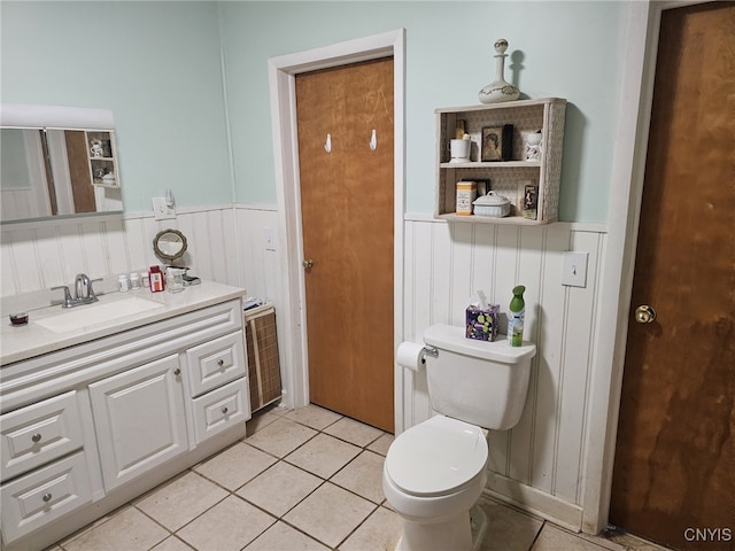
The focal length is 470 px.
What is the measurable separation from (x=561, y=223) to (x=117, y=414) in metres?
1.91

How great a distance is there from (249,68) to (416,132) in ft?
3.73

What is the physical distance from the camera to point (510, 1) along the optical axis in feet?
5.62

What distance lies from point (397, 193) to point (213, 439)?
1.54 meters

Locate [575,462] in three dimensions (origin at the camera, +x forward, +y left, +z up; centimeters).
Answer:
(189, -83, -74)

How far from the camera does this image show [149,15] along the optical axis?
7.73ft

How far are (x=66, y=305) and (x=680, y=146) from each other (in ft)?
8.30

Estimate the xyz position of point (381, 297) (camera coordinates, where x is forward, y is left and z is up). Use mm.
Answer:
(2443, -74, -116)

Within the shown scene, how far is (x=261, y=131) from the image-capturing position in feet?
8.64

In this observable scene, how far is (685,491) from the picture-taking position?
1.75 meters

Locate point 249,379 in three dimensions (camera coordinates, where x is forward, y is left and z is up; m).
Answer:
(2.69, 0.67, -0.59)

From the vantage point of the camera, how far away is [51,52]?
205 cm

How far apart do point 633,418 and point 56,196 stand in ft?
8.44

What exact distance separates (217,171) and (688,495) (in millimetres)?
2716

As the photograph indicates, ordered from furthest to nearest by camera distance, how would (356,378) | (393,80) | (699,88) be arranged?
(356,378) → (393,80) → (699,88)

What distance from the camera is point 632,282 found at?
170cm

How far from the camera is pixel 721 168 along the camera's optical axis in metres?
1.50

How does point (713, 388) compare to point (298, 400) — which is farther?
point (298, 400)

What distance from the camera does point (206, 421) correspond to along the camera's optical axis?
231 centimetres

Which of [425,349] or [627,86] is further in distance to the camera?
[425,349]

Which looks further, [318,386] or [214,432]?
[318,386]

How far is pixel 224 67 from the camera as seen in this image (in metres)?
2.71

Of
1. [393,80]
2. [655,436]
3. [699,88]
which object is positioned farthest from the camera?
[393,80]
